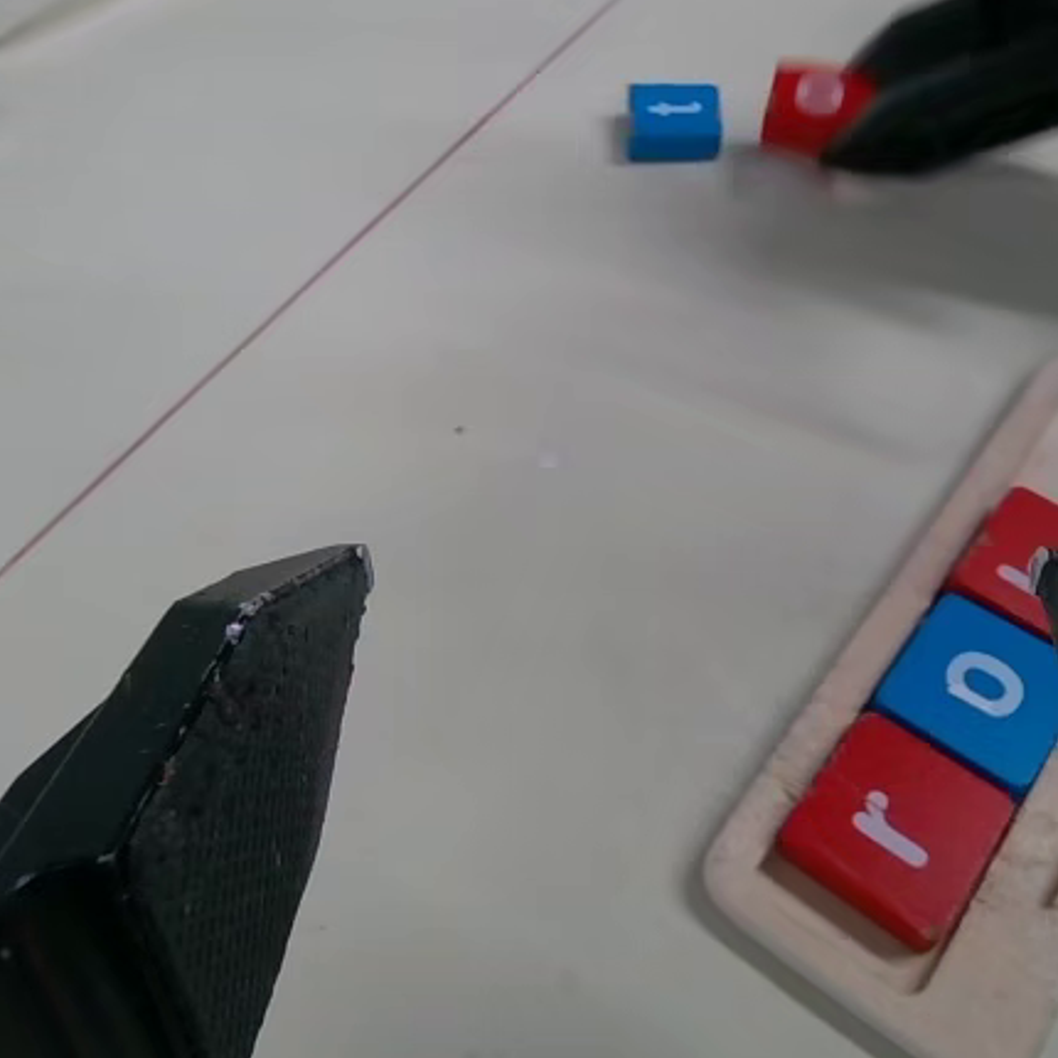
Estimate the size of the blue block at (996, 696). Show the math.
Physical span ≈ 3.0 cm
Opposite edges: (911, 643), (1057, 735)
Apparent span = sqrt((1057 - 911)^2 + (735 - 643)^2) = 173 px
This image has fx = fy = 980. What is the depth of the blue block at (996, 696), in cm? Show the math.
Depth = focal length * physical span / apparent span = 980 * 3.0 / 173 = 17.0 cm
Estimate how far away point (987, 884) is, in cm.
16.3
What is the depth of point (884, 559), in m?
0.208
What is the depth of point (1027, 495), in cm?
20.8
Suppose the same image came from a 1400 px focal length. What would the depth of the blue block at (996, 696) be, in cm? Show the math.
Depth = focal length * physical span / apparent span = 1400 * 3.0 / 173 = 24.3 cm
